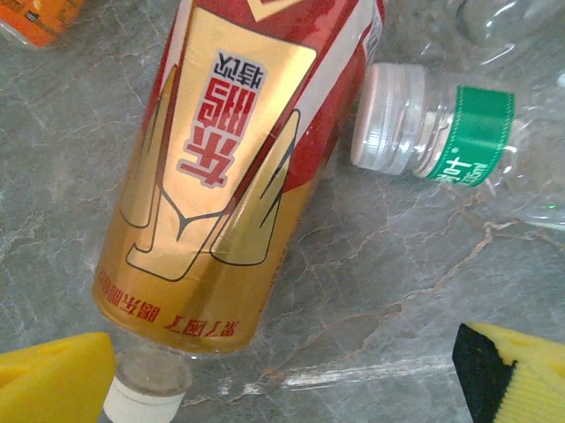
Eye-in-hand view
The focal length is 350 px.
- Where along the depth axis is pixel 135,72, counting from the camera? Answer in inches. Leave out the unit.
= 6.6
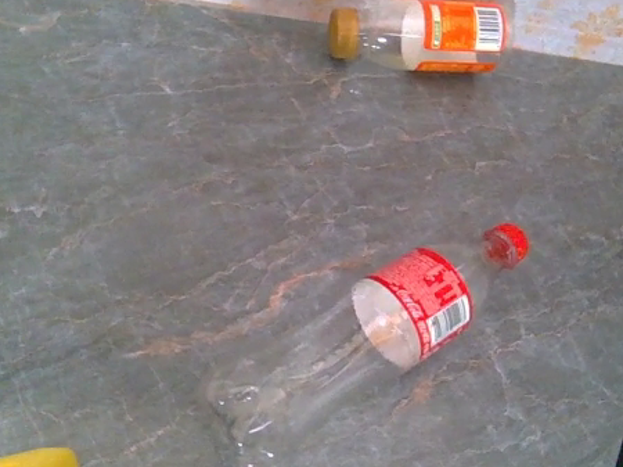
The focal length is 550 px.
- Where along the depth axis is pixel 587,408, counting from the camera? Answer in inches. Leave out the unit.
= 14.4
